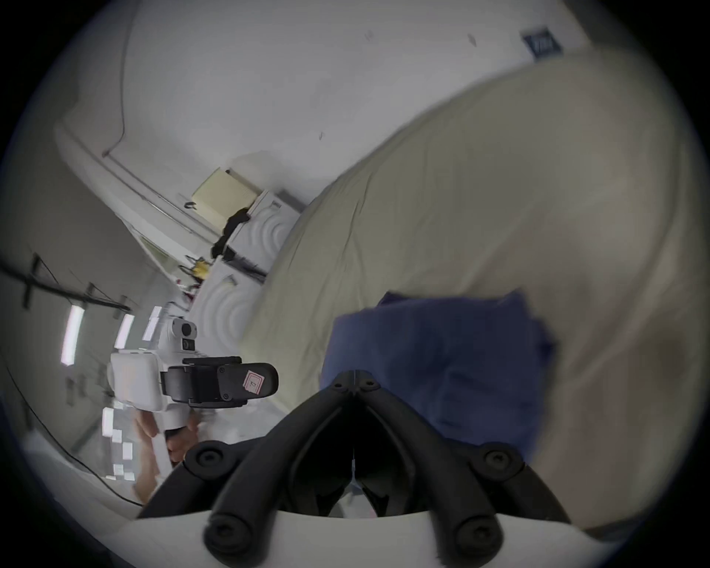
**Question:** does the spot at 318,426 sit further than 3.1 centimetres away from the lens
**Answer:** Yep

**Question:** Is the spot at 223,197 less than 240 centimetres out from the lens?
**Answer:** Yep

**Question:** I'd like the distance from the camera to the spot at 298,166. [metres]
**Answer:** 1.296 metres

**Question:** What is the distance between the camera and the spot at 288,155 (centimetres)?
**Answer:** 122.5 centimetres

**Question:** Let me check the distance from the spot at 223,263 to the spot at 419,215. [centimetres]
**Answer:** 122.8 centimetres

